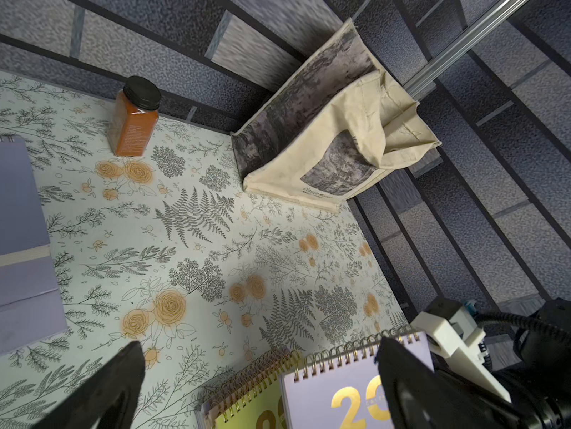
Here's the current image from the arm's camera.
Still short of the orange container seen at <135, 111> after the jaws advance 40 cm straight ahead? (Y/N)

N

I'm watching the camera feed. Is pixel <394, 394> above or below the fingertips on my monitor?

Below

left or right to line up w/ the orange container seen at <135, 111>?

Left

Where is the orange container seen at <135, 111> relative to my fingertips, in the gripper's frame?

Left by 15.9 cm, up by 5.8 cm, forward by 27.0 cm

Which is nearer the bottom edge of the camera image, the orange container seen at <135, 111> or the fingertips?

The fingertips

